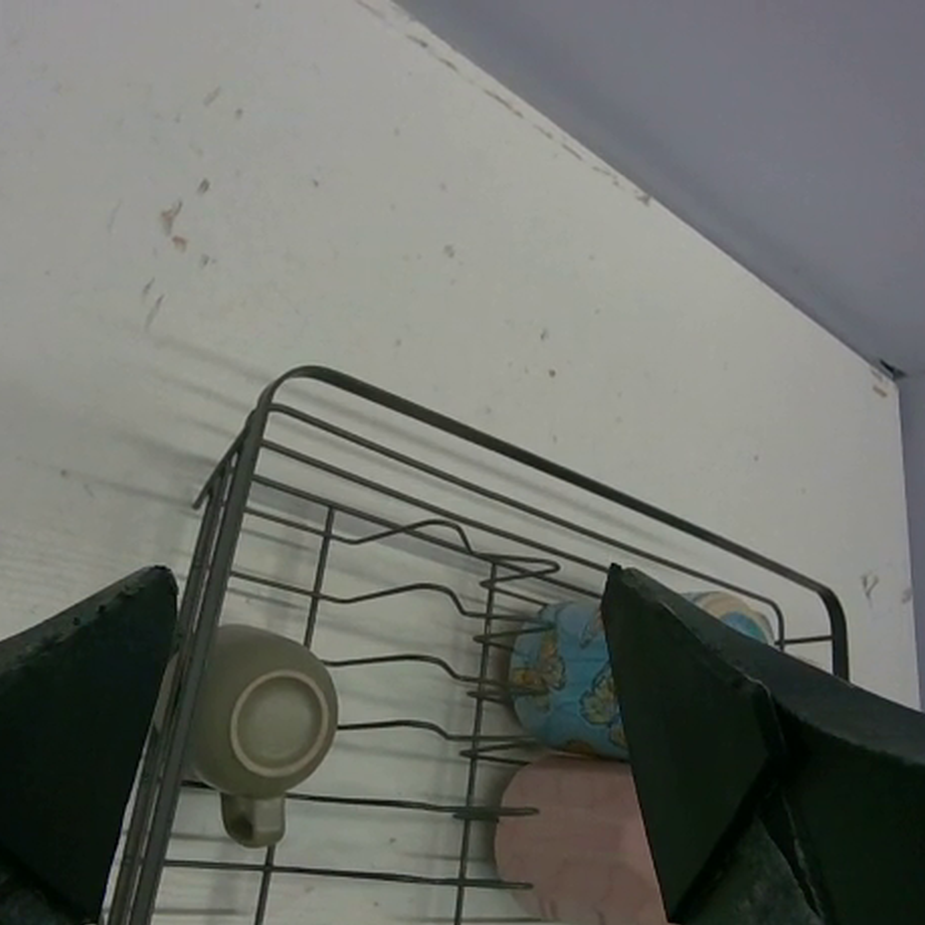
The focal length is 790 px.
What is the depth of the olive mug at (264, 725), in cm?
31.3
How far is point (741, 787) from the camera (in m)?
0.10
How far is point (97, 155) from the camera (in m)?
0.38
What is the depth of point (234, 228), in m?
0.42
